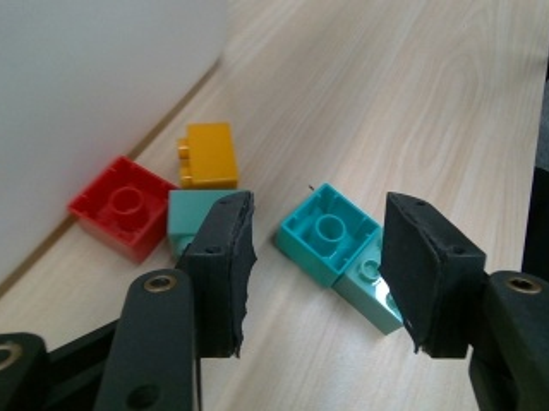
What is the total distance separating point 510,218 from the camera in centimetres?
20.2

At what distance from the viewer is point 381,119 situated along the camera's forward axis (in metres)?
0.229

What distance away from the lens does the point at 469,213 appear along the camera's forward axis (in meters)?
0.200

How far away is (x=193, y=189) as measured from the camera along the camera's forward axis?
0.155m

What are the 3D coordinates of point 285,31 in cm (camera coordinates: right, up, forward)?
(0.8, 12.2, 26.0)

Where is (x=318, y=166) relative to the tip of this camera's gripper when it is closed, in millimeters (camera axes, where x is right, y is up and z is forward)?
(10, 28, 90)

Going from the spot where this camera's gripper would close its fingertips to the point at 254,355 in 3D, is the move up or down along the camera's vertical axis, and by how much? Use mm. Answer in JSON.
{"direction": "down", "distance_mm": 53}

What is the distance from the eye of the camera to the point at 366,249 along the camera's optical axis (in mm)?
159

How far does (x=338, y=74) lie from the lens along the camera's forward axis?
0.244m

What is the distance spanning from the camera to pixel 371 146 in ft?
0.708

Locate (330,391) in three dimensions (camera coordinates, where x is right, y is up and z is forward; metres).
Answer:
(0.022, -0.074, 0.146)

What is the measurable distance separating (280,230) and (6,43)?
0.349 feet

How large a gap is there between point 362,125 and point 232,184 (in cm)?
10.6

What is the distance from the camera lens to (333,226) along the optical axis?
0.163 m

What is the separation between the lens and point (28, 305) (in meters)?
0.149

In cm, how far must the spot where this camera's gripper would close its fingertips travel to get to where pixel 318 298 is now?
6.2

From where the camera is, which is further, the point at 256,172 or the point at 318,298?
the point at 256,172

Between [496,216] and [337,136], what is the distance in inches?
3.93

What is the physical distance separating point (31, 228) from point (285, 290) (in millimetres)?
102

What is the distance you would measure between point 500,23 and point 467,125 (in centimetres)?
14.3

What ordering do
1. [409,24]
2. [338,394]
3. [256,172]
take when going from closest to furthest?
[338,394] → [256,172] → [409,24]

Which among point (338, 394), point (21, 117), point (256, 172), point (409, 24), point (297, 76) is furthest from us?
point (409, 24)

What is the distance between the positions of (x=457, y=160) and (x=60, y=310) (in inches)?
8.55

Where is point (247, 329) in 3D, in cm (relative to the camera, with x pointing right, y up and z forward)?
(-1.1, -5.1, 15.4)

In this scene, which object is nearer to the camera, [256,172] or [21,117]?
[21,117]

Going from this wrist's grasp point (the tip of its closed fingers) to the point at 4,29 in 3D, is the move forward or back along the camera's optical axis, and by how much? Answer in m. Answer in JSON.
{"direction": "back", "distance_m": 0.020}

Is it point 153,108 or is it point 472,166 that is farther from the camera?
point 472,166
